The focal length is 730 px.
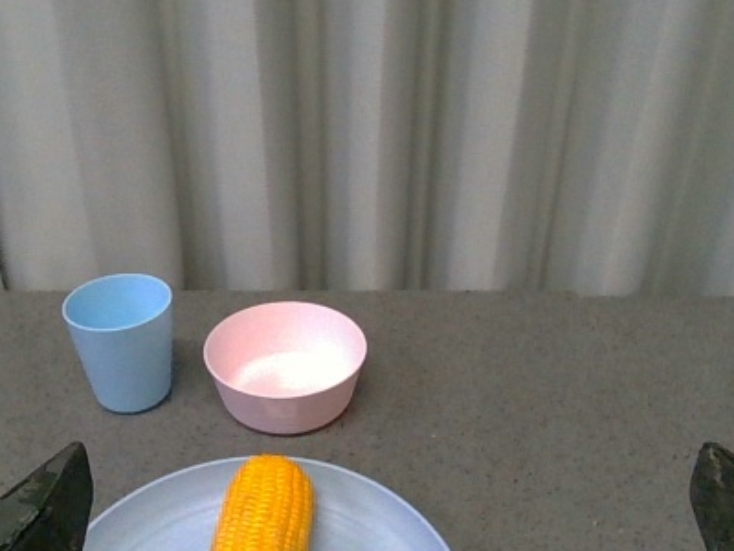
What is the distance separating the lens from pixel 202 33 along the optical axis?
1.962 ft

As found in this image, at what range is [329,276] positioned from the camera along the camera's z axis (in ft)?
2.42

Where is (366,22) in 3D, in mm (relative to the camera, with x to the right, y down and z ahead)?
(-1, -204, 598)

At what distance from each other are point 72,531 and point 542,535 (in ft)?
1.33

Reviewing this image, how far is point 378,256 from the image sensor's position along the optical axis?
0.70 metres

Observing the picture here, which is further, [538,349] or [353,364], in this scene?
[538,349]

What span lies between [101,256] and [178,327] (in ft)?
0.35

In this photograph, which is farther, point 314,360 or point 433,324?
point 433,324

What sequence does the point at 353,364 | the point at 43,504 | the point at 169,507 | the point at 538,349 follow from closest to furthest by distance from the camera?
the point at 43,504
the point at 169,507
the point at 353,364
the point at 538,349

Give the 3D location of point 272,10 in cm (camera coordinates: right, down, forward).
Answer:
(-7.7, -21.5, 59.5)

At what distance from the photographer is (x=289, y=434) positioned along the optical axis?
51.9 centimetres

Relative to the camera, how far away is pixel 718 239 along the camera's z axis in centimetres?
71.9

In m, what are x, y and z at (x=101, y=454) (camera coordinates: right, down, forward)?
(-0.185, 0.125, 0.495)

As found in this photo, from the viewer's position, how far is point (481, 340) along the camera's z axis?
63.6 centimetres

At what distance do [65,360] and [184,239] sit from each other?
0.574 ft

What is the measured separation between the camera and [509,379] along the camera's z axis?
586 mm

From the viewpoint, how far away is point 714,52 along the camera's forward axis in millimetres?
645

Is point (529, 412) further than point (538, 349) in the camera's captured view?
No

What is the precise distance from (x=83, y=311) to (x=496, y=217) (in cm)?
37.2

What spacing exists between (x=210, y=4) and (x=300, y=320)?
26.2 cm

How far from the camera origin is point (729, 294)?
0.72 metres

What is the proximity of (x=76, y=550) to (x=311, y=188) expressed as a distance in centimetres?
62.2

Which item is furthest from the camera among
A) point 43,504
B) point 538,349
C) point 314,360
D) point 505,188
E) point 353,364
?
point 505,188
